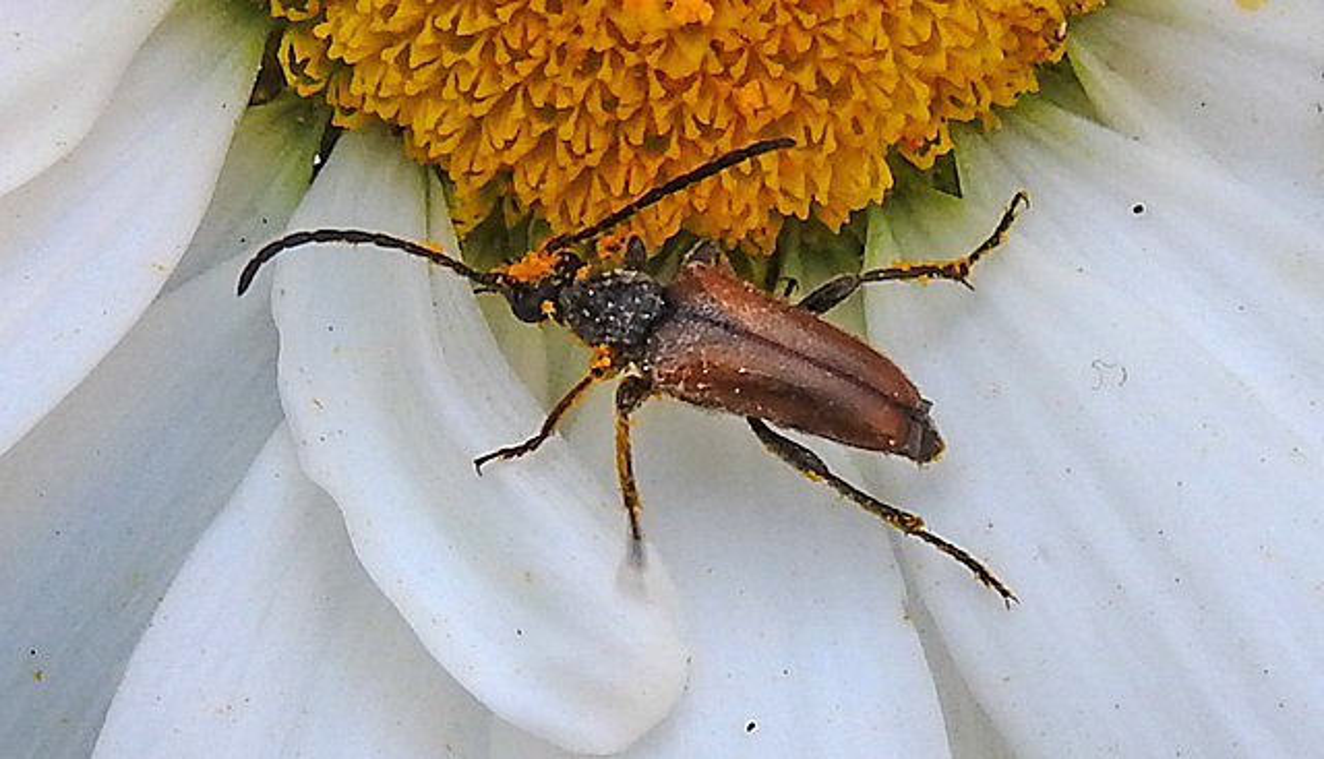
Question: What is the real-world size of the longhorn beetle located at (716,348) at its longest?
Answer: About 0.5 inches

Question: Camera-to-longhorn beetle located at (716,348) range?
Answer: About 2.4 inches

